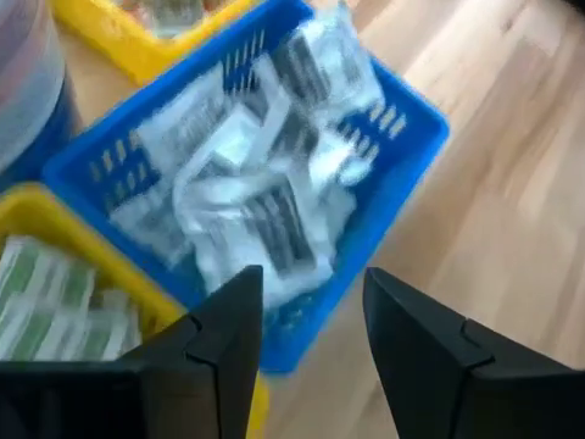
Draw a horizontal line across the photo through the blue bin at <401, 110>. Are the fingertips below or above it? In the photo, the fingertips are below the blue bin at <401, 110>.
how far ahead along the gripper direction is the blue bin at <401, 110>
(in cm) 11.6 cm in the pointing direction.
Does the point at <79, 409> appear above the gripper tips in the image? No.
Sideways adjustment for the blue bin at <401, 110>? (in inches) Looks like 2.0 in to the right.
